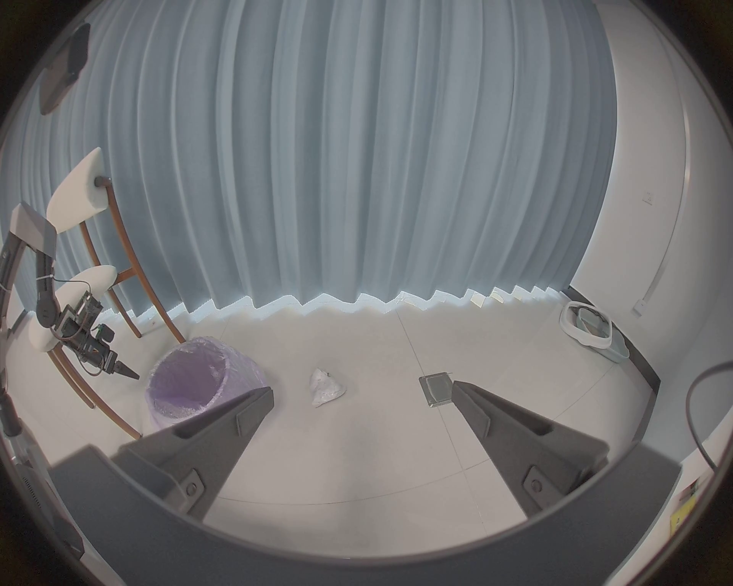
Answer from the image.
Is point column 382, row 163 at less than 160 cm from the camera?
yes
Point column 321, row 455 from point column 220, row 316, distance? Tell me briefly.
Close to 76.7 cm.
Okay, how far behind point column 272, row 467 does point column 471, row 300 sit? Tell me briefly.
Around 67.2 cm deeper.
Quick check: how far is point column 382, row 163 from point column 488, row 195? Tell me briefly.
I'd say 48.2 cm.
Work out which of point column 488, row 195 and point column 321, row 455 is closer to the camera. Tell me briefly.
Point column 321, row 455 is closest.
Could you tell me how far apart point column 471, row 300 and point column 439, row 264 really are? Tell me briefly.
I get 36.2 cm.
